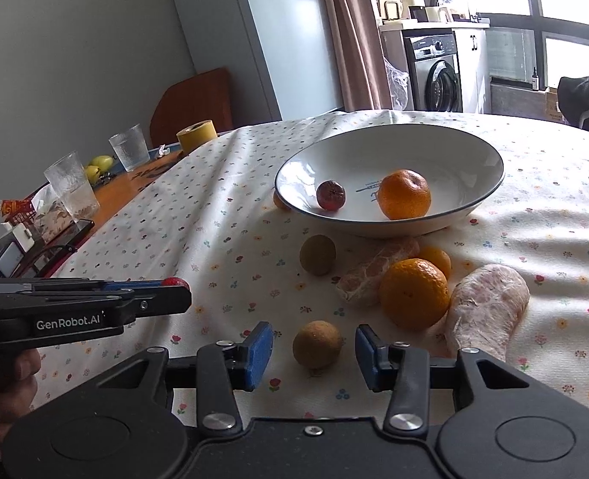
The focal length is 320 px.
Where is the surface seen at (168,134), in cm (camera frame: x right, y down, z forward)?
(-54.3, -45.1, 124.8)

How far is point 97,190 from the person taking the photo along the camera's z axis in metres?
0.684

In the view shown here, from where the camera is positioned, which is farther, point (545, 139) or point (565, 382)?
point (545, 139)

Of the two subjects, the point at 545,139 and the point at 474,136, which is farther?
the point at 545,139

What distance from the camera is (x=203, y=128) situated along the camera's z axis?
60.7 cm

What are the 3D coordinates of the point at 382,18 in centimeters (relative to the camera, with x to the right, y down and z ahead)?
(44.8, -119.8, 136.5)

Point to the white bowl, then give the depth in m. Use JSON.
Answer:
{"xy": [466, 210], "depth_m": 0.189}

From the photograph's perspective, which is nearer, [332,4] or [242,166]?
[242,166]

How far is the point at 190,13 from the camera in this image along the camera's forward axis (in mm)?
1080

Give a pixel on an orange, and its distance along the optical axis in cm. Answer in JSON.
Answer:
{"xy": [404, 193], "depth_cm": 22.2}

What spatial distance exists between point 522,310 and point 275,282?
0.567 ft

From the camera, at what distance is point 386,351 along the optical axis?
9.5 centimetres

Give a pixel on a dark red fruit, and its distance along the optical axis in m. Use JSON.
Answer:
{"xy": [330, 195], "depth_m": 0.274}

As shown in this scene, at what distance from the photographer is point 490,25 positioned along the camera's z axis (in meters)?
1.863

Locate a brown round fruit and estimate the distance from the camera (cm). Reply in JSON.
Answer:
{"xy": [317, 344], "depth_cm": 16.0}

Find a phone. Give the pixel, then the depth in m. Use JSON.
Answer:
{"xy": [69, 240], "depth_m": 0.439}

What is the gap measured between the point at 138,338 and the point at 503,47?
10.077ft

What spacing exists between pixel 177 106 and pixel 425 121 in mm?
1115

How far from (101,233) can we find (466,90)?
92.04 inches

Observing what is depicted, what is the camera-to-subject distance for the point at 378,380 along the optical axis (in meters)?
0.087

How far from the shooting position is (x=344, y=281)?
0.200m

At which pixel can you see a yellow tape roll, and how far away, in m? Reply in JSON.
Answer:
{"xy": [196, 135], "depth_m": 0.604}

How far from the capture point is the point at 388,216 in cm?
23.6
